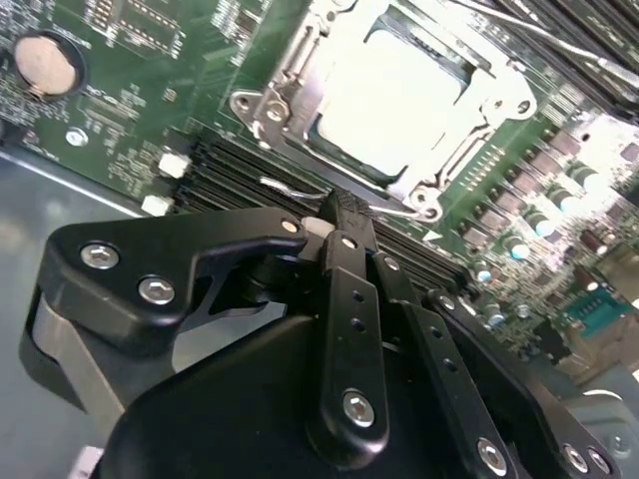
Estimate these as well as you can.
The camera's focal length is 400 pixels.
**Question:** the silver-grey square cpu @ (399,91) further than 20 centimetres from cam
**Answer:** No.

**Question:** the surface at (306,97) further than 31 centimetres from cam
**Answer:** No.

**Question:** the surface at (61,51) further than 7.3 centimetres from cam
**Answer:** Yes.

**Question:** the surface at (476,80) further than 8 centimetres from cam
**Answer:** Yes.

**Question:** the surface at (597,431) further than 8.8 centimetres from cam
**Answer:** Yes.

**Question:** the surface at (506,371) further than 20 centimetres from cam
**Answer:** No.

